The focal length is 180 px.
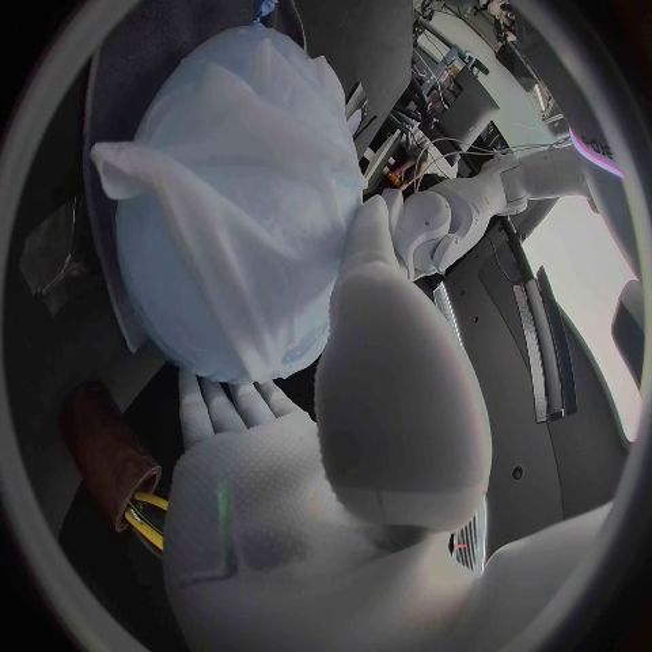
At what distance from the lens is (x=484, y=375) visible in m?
1.249

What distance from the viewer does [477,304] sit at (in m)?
1.666
